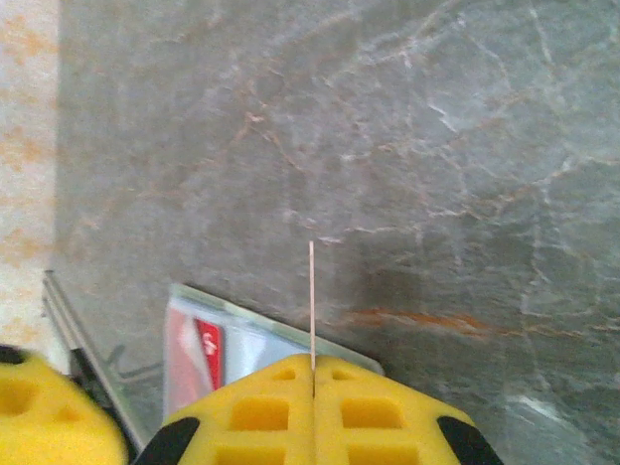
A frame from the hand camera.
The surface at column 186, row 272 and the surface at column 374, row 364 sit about 144 mm from each other.
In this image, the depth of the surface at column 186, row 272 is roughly 239 mm.
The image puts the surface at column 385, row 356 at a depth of 131 mm.
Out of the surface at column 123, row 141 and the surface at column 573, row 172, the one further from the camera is the surface at column 123, row 141.
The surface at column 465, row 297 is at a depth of 109 mm.
